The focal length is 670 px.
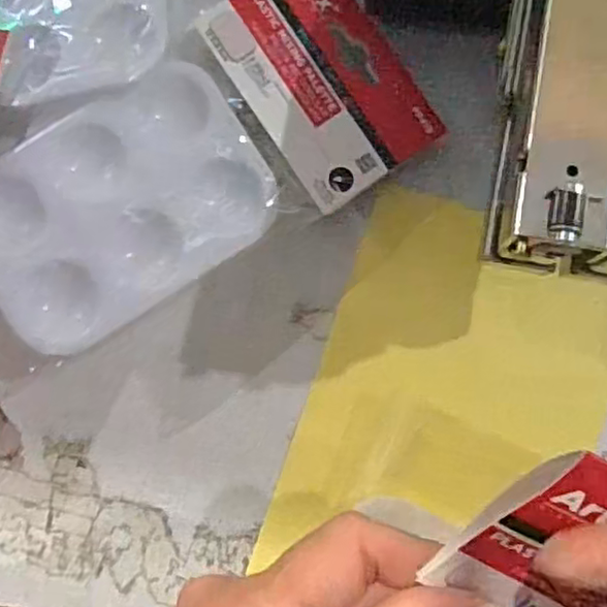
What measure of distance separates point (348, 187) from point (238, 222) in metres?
0.05

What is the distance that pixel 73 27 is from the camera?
0.27 metres

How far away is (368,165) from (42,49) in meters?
0.15

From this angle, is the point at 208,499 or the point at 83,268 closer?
the point at 83,268

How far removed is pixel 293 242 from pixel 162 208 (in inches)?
2.42

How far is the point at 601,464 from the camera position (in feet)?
0.50

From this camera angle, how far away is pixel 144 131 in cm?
27.3

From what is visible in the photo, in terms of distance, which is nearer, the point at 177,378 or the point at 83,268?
the point at 83,268

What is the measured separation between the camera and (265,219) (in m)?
0.28

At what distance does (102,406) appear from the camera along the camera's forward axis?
311mm

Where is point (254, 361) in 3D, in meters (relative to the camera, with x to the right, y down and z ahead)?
(-0.023, 0.026, 0.306)

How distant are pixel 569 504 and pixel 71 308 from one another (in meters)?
0.20

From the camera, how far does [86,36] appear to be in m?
0.27

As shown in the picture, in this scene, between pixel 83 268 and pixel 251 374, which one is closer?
pixel 83 268

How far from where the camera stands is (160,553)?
0.999 feet

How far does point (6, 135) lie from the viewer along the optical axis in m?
0.27

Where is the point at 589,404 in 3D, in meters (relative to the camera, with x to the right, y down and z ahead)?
(0.120, 0.042, 0.289)

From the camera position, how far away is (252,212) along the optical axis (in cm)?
27.8

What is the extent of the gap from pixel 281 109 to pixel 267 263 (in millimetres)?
69

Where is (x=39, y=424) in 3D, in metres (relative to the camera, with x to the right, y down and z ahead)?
(-0.124, 0.056, 0.313)

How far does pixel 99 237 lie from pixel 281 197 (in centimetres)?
7.8
